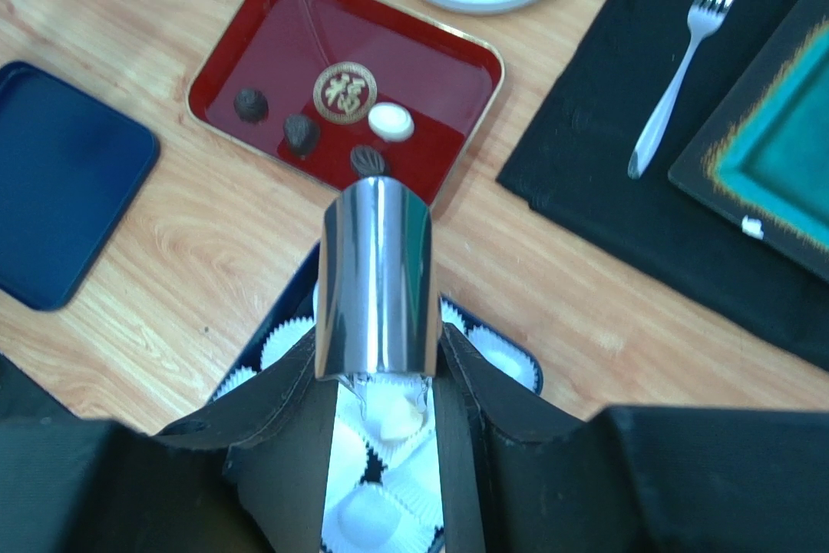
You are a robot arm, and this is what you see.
(1) Which way should the gripper drift, left or right, to bump into the teal square plate @ 779,160?
Solution: Right.
(2) Cropping away the half of the image without the part of the teal square plate @ 779,160, which half would be kept, left or right?
Solution: Right.
